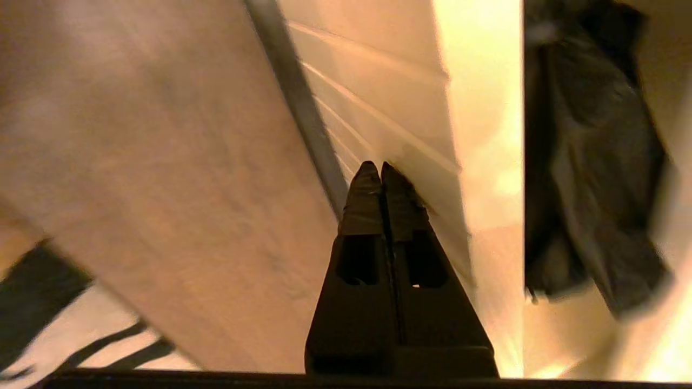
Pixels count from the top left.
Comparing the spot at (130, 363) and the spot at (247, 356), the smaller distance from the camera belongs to the spot at (130, 363).
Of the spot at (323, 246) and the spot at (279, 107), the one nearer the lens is the spot at (279, 107).
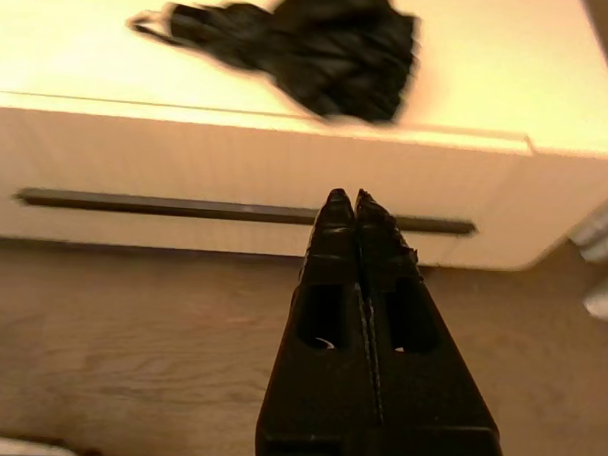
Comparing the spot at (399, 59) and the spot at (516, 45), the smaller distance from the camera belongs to the spot at (399, 59).
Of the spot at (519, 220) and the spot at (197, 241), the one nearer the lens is the spot at (519, 220).
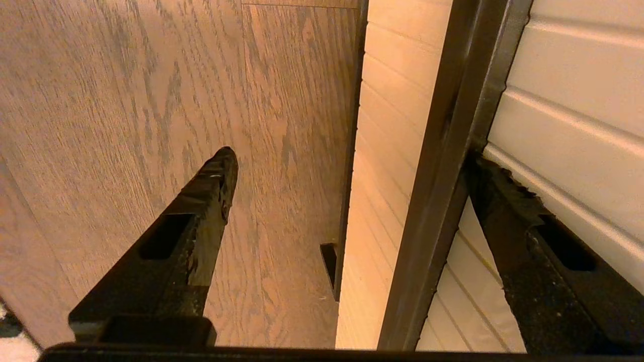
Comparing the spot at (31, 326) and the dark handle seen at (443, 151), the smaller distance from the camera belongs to the dark handle seen at (443, 151).
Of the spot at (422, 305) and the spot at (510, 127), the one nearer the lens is the spot at (510, 127).
